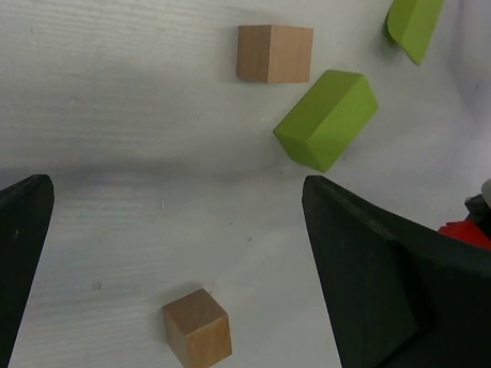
- Hooking the lime green block at pixel (337, 106) and towing it rightward across the picture would take it which way, away from the centre or toward the centre?
- Away from the centre
- With the origin at the lime green block at pixel (337, 106) and x increasing to the left in the image, is the tan cube at pixel (197, 324)'s x coordinate positive or negative?
- Positive
- Which is nearer to bumping into the top border of the picture: the lime green block at pixel (337, 106) or the tan cube at pixel (197, 324)?
- The lime green block
